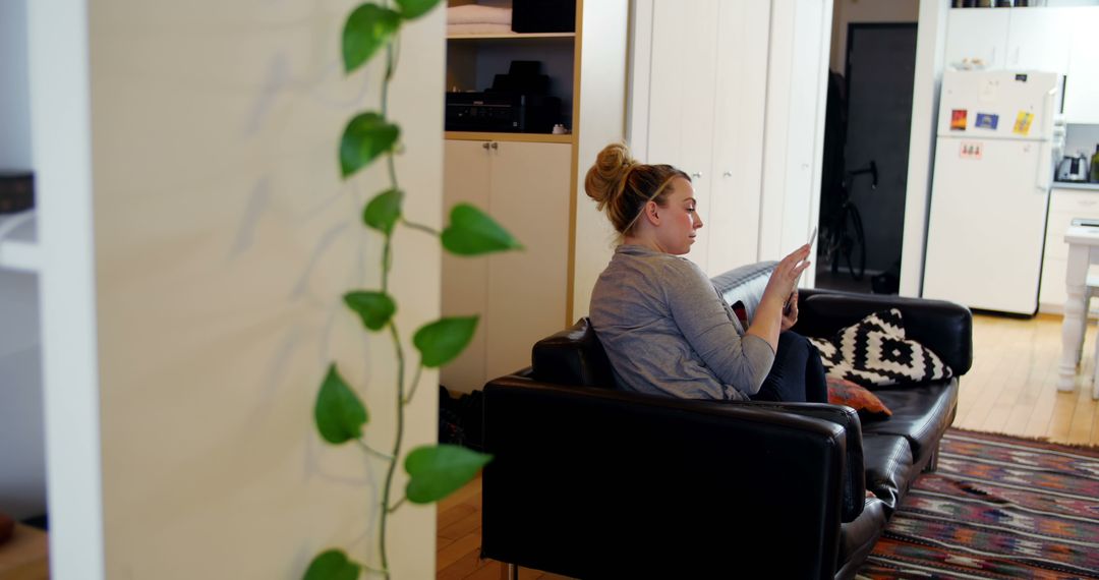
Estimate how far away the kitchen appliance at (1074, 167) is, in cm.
757.8
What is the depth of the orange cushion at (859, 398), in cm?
309.4
